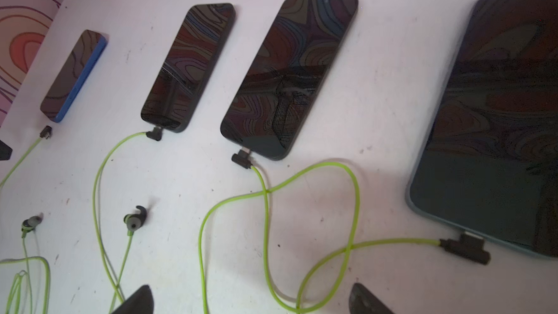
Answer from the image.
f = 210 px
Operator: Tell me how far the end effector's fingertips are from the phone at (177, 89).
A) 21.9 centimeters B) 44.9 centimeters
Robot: A) 21.9 centimeters
